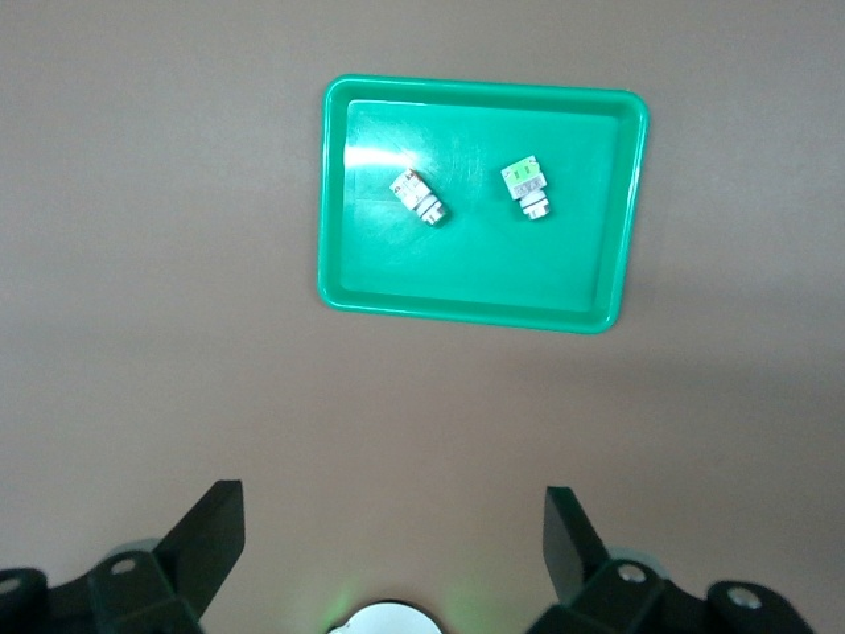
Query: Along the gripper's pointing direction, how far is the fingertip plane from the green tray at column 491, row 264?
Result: Around 0.429 meters.
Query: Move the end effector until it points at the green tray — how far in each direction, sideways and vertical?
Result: Right: 0.084 meters, then up: 0.091 meters.
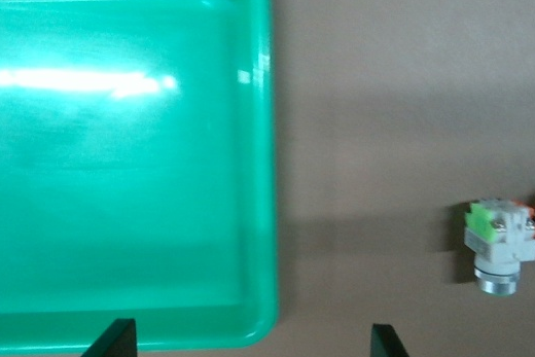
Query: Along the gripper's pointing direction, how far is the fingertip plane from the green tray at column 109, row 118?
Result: Around 0.104 meters.
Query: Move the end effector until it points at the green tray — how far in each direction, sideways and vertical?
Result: Left: 0.100 meters, then up: 0.104 meters.
